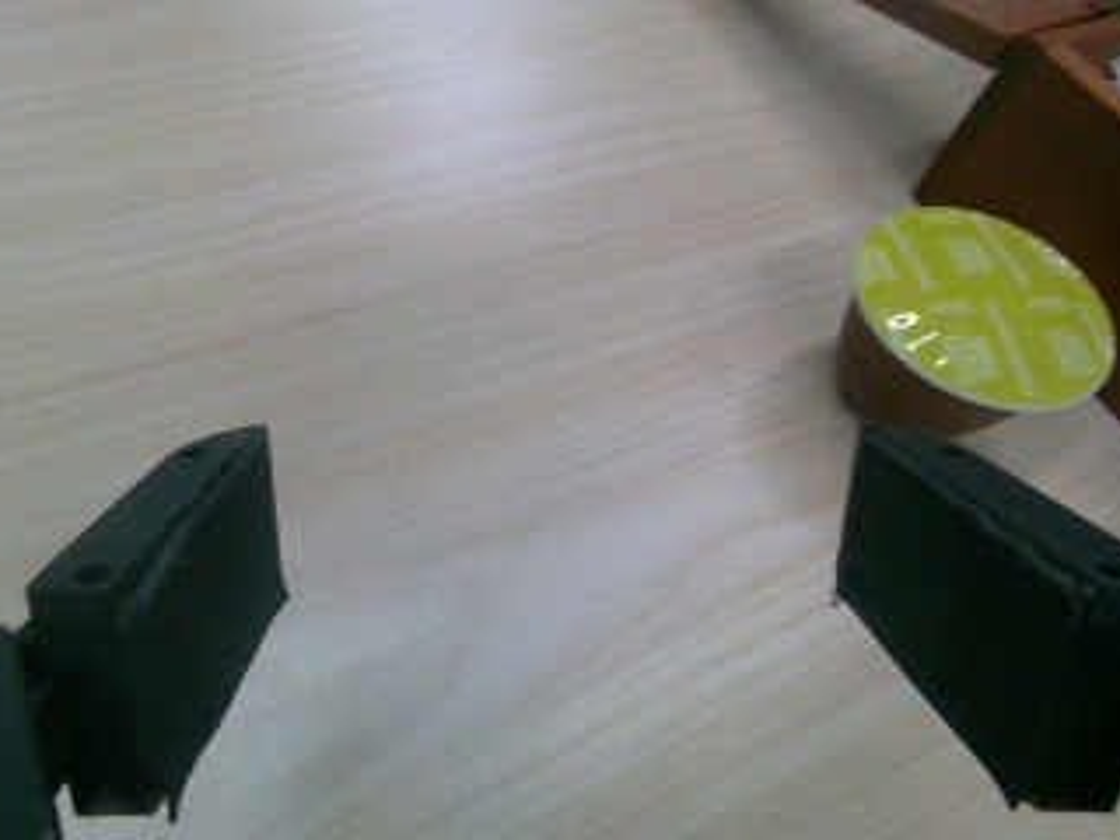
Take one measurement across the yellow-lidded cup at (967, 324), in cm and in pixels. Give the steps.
Real span ~ 5.3 cm
Edges: (851, 301), (1116, 354)
Span in pixels = sqrt((1116 - 851)**2 + (354 - 301)**2) = 270 px
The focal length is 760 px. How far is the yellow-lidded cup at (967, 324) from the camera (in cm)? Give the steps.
Depth = focal length * real span / span in pixels = 760 * 5.3 / 270 = 14.9 cm
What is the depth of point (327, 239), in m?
0.20
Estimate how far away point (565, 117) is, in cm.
23.1
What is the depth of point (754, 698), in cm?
14.9
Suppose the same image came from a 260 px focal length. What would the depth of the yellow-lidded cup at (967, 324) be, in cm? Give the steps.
Depth = focal length * real span / span in pixels = 260 * 5.3 / 270 = 5.1 cm
